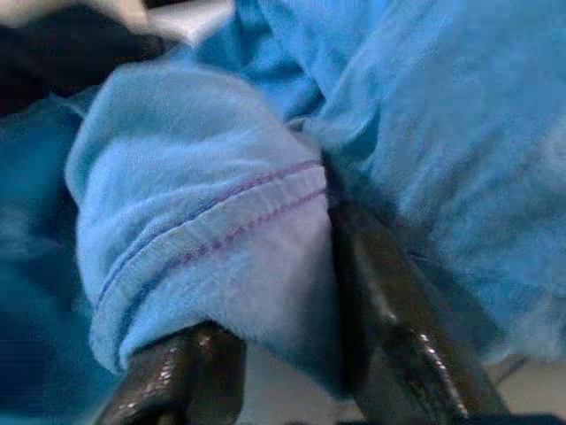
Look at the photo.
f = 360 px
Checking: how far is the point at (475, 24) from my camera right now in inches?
2.8in

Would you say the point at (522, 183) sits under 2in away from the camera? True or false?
False

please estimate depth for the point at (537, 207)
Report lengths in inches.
2.8in

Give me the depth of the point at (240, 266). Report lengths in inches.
2.4in

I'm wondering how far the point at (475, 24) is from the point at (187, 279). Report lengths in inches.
2.9in

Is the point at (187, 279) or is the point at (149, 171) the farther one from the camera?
The point at (149, 171)

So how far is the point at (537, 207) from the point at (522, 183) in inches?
0.2in

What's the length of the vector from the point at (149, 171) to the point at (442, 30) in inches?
2.7in

